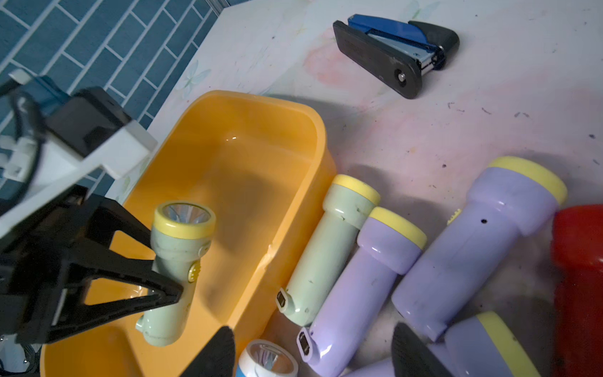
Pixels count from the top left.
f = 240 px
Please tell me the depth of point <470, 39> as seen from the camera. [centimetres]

26 cm

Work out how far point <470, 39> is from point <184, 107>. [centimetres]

52 cm

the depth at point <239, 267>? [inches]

11 in

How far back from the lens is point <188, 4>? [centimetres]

65 cm

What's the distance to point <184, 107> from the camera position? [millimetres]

535 mm

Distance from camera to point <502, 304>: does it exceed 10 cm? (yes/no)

yes

